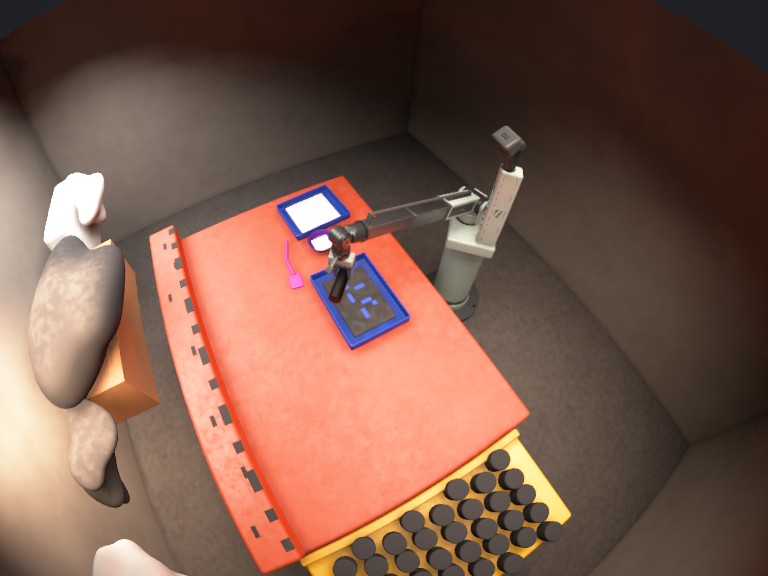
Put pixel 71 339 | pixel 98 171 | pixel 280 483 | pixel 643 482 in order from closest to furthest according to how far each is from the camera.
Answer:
1. pixel 71 339
2. pixel 280 483
3. pixel 643 482
4. pixel 98 171

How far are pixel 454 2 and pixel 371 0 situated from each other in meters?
0.750

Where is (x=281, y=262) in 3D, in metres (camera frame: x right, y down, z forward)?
(-0.569, -0.141, 1.914)

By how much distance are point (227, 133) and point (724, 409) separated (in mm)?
4777

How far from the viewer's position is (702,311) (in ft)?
5.662

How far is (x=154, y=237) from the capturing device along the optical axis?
180.5 cm

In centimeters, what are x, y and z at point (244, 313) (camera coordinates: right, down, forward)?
(-71.4, 13.1, 172.3)

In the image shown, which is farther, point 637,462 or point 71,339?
point 637,462

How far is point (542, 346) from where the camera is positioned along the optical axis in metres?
2.540

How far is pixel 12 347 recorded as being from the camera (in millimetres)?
1052

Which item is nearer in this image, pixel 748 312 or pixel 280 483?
pixel 280 483

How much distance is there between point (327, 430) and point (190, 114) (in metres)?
2.770

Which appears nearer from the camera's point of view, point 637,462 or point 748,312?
point 748,312

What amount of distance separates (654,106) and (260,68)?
3.011 meters

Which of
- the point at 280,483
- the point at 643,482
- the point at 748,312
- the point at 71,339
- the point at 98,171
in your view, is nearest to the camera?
the point at 71,339

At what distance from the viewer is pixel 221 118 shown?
2716mm

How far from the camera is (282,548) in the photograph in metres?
1.023

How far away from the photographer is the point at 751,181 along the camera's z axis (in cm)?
113.9

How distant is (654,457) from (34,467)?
3.881m

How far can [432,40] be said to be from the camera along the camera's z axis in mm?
2907

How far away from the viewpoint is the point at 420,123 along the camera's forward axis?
12.374 ft

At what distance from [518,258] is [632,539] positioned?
2.504 metres

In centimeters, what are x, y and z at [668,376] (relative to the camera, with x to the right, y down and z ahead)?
(226.5, 70.5, 213.5)
